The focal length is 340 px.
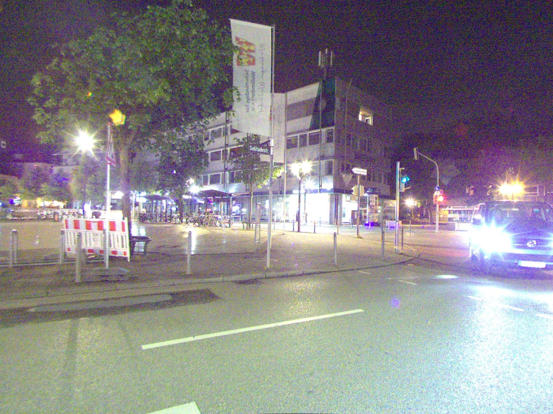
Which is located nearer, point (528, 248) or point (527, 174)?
point (528, 248)

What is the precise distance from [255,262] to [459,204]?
5263 centimetres

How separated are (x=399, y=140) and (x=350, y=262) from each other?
66915mm

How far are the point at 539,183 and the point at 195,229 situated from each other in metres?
47.3

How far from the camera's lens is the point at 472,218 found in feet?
30.4

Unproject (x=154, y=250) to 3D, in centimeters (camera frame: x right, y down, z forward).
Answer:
(-372, 129, 1072)

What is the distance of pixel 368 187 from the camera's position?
37.2 meters

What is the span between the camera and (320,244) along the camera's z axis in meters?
13.6

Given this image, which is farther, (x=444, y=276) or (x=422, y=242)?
(x=422, y=242)

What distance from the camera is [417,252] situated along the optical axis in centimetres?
1262

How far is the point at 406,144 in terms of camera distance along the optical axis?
7248 centimetres

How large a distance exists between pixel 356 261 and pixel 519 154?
125ft

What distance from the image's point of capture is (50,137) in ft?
29.5

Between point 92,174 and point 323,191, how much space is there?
37.8 meters

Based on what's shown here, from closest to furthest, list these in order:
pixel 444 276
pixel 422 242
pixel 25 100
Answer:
pixel 444 276, pixel 25 100, pixel 422 242

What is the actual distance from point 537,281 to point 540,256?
852 millimetres

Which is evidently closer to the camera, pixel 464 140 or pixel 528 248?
pixel 528 248

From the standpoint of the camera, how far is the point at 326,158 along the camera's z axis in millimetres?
40885

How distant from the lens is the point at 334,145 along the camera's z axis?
1489 inches

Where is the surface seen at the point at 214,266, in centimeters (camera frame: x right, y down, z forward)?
(-147, 138, 833)

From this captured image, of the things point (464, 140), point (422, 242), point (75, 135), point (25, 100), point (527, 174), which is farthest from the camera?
point (464, 140)

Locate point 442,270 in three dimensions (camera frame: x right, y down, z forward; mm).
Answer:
(4324, 1585, 8566)

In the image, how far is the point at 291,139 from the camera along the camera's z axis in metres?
43.4
